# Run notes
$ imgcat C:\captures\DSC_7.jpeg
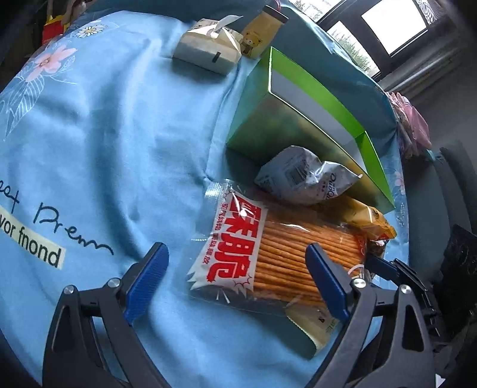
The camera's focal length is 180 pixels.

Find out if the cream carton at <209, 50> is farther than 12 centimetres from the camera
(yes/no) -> yes
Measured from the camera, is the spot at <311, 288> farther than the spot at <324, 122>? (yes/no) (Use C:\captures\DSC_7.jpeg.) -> no
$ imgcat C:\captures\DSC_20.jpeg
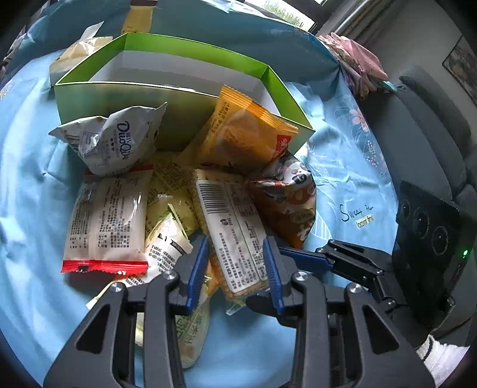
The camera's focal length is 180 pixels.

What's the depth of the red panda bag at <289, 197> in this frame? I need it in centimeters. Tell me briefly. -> 15.3 centimetres from the camera.
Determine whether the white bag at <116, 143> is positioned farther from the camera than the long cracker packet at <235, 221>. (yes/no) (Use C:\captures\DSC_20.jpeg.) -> no
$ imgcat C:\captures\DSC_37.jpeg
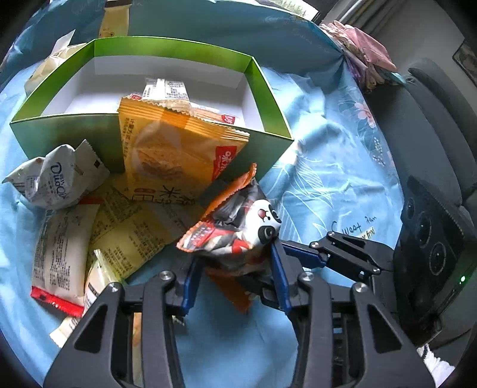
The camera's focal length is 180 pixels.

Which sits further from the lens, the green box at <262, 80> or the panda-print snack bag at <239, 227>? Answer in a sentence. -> The green box is further.
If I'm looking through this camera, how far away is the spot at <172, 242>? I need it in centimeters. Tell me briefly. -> About 13.8 centimetres.
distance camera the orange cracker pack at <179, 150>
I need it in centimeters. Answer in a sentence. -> I'd estimate 10.2 centimetres.
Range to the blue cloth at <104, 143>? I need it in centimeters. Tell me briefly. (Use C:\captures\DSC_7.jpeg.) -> Roughly 10.7 centimetres.
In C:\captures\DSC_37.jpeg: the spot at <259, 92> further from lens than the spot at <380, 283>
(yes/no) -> yes
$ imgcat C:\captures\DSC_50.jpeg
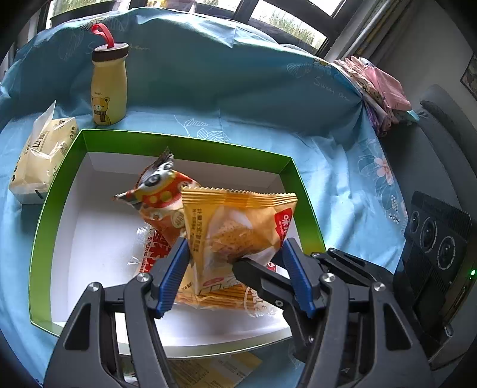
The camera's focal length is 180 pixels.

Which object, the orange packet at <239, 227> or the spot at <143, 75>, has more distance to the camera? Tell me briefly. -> The spot at <143, 75>.
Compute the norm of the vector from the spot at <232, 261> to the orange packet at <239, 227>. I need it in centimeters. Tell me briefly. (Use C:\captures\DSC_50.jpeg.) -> Just about 2.7 centimetres.
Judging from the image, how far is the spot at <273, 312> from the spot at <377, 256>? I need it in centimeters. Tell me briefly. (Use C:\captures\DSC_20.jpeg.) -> Looks like 12.5 centimetres.
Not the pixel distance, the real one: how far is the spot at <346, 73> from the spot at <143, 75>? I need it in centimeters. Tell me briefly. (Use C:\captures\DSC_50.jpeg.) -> Close to 70.7 centimetres.
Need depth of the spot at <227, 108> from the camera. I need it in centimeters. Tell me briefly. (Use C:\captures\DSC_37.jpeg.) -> Close to 24.9 centimetres.
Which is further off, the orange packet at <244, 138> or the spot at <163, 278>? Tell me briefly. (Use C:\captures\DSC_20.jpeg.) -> The orange packet at <244, 138>, I'd say.
